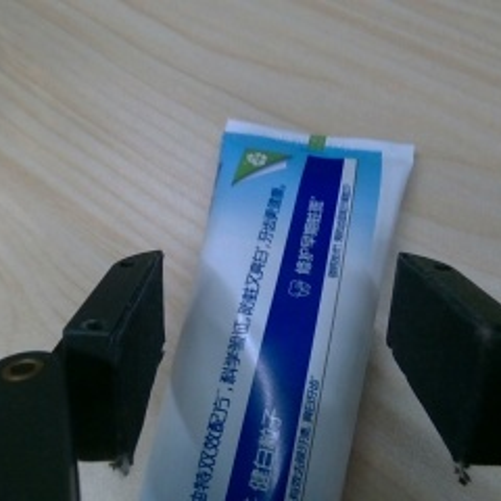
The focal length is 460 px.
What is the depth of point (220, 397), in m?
0.113
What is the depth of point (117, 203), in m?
0.146
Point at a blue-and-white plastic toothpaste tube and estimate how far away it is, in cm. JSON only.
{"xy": [257, 422], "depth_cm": 11.0}
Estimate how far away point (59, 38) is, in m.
0.177
